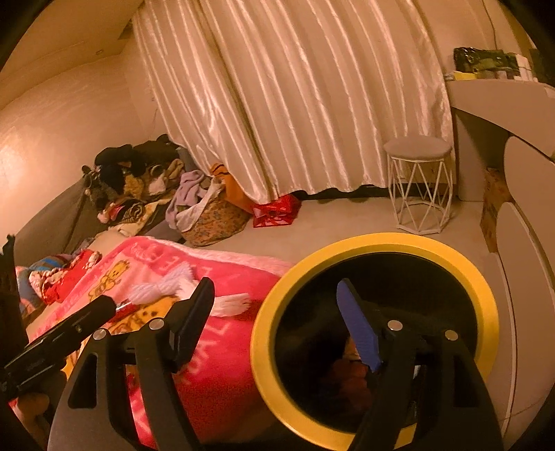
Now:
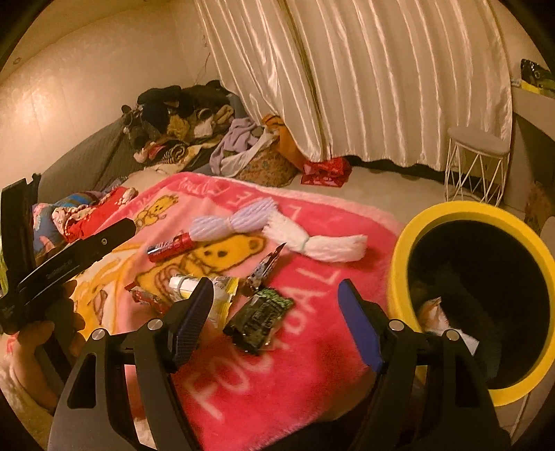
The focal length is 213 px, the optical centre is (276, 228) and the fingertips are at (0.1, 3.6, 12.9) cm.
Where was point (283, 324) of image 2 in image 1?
[187, 367]
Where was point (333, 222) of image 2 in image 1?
[232, 280]
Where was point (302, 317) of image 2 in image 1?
[199, 361]
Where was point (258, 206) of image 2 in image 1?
[177, 272]
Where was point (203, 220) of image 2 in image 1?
[139, 287]
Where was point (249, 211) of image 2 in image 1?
[171, 276]
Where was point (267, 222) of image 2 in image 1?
[179, 287]
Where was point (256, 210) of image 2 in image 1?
[176, 275]
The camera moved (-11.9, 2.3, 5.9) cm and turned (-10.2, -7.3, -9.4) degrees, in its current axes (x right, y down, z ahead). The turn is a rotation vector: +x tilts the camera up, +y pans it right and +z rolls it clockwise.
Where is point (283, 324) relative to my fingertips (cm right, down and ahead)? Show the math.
In image 1: (187, 367)
Lens distortion: too large to triangulate
Depth by eye ≈ 20.1 cm
Right of the camera ≈ 0.7 cm
Down from the camera ≈ 9.8 cm
Offset = (right, down, depth) - fingertips = (0.7, 9.8, 20.1) - (0.1, 3.6, 12.9) = (0.6, 6.2, 7.2) cm
Is that point where the fingertips would close? no
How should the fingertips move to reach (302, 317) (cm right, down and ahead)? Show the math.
In image 1: (199, 361)
Lens distortion: too large to triangulate
Depth by eye ≈ 20.3 cm
Right of the camera ≈ 2.7 cm
Down from the camera ≈ 9.1 cm
Offset = (right, down, depth) - fingertips = (2.7, 9.1, 20.3) - (0.1, 3.6, 12.9) = (2.6, 5.5, 7.4) cm
Is that point where the fingertips would close? no
